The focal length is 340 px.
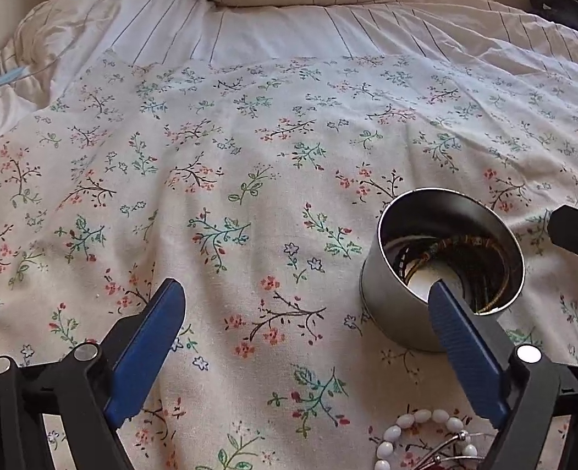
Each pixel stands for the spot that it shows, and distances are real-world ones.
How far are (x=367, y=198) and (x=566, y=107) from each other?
36.0 centimetres

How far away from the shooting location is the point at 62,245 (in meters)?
0.222

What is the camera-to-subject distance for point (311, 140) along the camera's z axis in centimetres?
30.5

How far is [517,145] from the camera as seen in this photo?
0.270m

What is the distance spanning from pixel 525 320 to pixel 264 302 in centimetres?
17.4

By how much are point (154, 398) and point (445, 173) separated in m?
0.280

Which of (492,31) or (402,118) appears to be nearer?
(402,118)

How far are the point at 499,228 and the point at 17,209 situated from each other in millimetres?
399

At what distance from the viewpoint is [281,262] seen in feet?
0.722

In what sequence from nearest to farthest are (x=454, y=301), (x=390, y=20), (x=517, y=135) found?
(x=454, y=301) → (x=517, y=135) → (x=390, y=20)

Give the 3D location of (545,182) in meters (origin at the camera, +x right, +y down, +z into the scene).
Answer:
(0.236, -0.041, 0.245)

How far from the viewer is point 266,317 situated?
0.194 meters

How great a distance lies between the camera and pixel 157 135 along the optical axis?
1.136ft

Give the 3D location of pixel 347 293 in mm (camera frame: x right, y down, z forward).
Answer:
(37, 38, 214)

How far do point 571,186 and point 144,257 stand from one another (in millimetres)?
378

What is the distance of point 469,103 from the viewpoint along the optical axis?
1.152 feet

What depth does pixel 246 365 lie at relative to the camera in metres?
0.180

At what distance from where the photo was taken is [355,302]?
0.210 meters

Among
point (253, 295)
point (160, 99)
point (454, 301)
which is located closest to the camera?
point (454, 301)

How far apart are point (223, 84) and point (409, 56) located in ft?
0.973

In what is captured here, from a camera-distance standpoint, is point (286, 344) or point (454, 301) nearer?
point (454, 301)

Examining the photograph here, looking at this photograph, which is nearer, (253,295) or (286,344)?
(286,344)

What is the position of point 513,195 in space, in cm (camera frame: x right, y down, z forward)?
(18.8, -2.8, 23.9)
